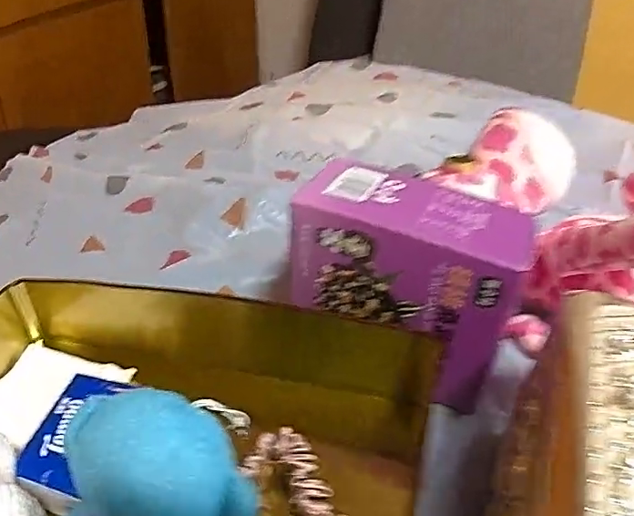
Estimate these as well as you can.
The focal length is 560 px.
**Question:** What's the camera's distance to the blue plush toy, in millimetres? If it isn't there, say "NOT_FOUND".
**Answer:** 190 millimetres.

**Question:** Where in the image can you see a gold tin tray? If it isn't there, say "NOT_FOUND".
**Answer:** (221, 337)

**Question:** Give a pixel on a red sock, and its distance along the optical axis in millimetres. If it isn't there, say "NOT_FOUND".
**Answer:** NOT_FOUND

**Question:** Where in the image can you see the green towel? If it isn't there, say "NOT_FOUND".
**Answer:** NOT_FOUND

